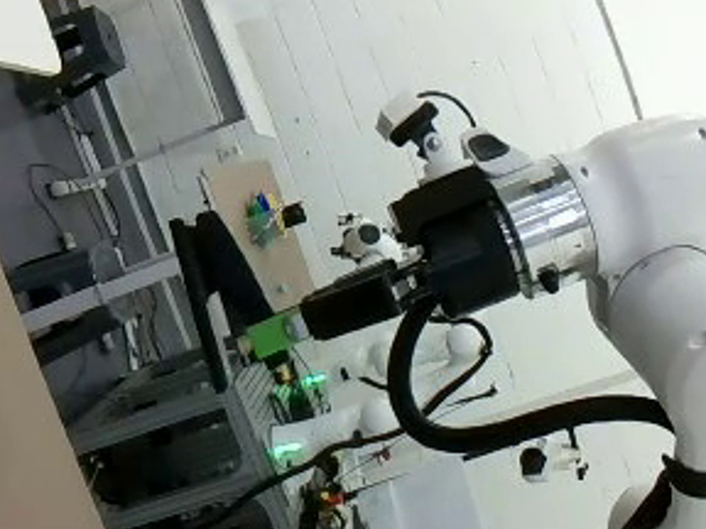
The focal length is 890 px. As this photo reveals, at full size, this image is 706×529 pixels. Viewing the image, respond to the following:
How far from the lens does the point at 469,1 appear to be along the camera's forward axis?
4.035 metres

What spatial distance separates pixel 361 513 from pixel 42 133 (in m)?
2.057

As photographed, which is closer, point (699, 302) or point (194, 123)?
point (699, 302)

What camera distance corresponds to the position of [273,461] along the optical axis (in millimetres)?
2507

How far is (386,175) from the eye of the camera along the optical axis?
420.4cm

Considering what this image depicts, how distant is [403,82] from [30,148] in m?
1.724

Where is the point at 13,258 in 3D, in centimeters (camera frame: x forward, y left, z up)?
(293.1, 116.8, 4.1)

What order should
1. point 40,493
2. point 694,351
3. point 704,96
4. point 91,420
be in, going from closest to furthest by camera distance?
point 694,351, point 40,493, point 91,420, point 704,96

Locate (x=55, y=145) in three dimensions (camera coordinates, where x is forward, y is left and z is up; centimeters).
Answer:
(363.5, 125.5, 52.7)

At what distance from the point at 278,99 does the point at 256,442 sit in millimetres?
2156

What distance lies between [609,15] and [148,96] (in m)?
2.179

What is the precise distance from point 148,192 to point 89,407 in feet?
4.806

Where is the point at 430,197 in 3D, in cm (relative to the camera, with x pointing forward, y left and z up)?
(57.4, -5.0, 4.4)

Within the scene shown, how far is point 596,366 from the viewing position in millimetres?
4188

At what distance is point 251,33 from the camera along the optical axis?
4136 mm

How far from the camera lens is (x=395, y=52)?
410.4 centimetres

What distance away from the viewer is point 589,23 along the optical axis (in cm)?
399.7

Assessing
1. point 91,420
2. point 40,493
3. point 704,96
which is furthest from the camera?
point 704,96

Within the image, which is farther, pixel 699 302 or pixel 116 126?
pixel 116 126

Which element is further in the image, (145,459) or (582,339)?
(582,339)

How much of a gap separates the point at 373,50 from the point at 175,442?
2163 millimetres

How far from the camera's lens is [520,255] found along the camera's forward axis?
55.3cm

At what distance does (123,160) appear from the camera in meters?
4.051
